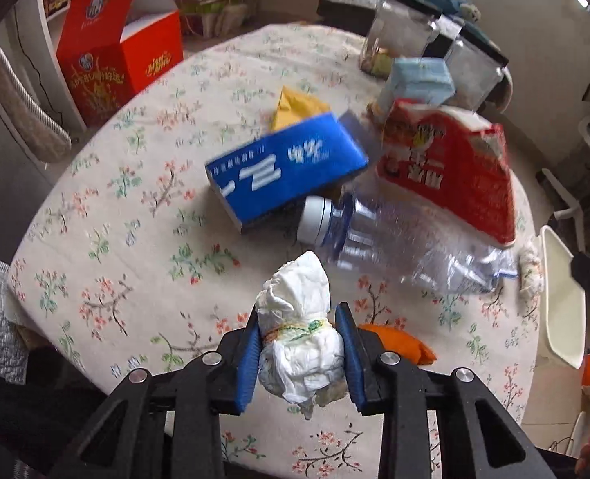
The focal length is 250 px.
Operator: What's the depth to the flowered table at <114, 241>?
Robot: Approximately 192 millimetres.
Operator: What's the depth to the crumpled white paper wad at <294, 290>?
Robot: Approximately 98 millimetres.
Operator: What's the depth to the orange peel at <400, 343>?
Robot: Approximately 165 millimetres.
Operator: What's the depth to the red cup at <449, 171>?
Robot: Approximately 151 millimetres.
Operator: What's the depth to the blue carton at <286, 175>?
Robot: Approximately 186 millimetres.
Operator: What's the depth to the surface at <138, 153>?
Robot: Approximately 233 millimetres.
